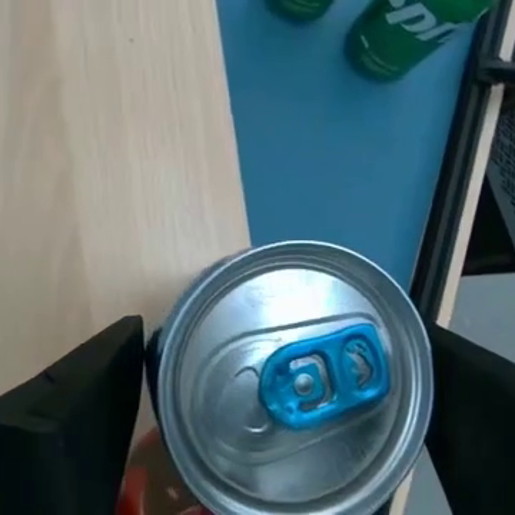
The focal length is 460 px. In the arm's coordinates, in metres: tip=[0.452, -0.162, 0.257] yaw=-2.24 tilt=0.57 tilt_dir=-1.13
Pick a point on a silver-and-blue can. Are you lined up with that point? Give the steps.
Silver-and-blue can: pixel (293, 379)
Where the gripper would land: (277, 338)
Offset right in the picture ≈ -0.004 m
Offset up in the picture ≈ -0.007 m
Picture right, in the arm's axes = (cos(yaw), sin(yaw)) = (cos(-2.24), sin(-2.24)) = (-0.620, -0.784)
Picture up, in the arm's axes = (-sin(yaw), cos(yaw)) = (0.784, -0.620)
Move = offset right × picture right + offset up × picture up = -0.004 × (-0.620, -0.784) + (-0.007) × (0.784, -0.620) = (-0.003, 0.007) m
Goal = tip + move = (0.452, -0.162) + (-0.003, 0.007) = (0.449, -0.155) m
Distance to move = √((-0.003)² + 0.007²) = 0.008 m
Lined up (within 0.02 m)? 0.008 < 0.02, so yes
